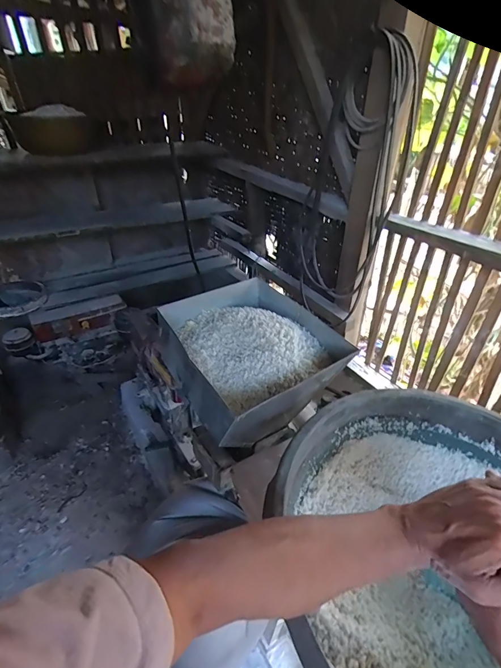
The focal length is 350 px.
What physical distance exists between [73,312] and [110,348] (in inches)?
12.03

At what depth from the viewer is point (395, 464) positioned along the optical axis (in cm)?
56.3

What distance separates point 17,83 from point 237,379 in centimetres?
145.6

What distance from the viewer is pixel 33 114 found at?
115.5cm

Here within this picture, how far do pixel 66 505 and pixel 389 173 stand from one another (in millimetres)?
1665

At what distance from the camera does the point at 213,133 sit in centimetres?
171.8

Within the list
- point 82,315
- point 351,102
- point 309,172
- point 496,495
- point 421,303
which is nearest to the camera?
point 496,495

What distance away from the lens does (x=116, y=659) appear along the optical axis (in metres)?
0.206

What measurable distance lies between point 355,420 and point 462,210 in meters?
0.738

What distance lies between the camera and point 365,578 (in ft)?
1.037

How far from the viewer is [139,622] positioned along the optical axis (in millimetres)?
226

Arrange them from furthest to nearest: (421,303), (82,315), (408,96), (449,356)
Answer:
1. (82,315)
2. (421,303)
3. (449,356)
4. (408,96)

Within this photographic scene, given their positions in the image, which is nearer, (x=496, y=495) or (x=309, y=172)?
(x=496, y=495)

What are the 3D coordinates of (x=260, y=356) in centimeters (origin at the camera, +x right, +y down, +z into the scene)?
(1.6, 3.4, 52.5)

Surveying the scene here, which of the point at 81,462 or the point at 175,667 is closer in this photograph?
the point at 175,667

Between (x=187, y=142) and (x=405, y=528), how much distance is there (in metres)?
1.915

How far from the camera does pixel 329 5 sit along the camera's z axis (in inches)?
38.72

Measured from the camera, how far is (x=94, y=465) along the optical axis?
1.572 metres

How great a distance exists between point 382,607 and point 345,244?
3.360 feet

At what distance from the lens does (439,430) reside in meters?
0.554

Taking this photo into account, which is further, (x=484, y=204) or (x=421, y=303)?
(x=421, y=303)

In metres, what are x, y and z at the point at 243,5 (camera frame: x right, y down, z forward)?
(-0.022, -1.109, 1.179)

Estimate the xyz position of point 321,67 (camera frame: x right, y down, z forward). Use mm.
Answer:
(216, -808, 1056)
